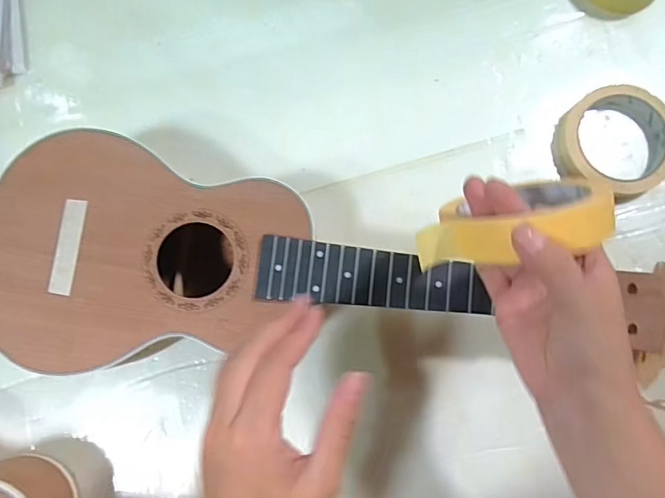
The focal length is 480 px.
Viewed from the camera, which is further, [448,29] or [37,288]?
[448,29]

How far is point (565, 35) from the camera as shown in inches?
17.43

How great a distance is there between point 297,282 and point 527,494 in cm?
25.2

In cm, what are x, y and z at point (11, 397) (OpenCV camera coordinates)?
(-26.3, 12.2, 40.8)

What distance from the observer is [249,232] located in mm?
356

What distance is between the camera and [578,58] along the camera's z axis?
1.446ft

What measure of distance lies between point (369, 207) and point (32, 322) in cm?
26.6

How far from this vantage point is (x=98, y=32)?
459mm

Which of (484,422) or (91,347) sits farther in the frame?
(484,422)

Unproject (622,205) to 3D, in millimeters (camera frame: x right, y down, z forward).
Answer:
(261, -39, 422)

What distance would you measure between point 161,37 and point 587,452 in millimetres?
474

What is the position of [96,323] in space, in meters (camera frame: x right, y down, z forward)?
(-0.164, 0.052, 0.344)

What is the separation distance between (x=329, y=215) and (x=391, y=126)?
10.2 cm

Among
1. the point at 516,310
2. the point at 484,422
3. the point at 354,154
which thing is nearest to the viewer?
the point at 516,310

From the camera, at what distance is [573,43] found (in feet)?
1.451

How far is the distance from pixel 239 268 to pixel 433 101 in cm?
23.7

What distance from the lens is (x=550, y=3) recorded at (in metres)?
0.449

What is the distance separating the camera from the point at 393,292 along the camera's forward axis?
348mm

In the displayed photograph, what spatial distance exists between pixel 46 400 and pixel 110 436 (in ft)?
0.201

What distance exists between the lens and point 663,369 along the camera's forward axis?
1.293 ft

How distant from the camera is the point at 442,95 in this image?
0.441 metres

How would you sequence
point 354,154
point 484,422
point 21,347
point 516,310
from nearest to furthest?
1. point 516,310
2. point 21,347
3. point 484,422
4. point 354,154

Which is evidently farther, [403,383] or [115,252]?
[403,383]
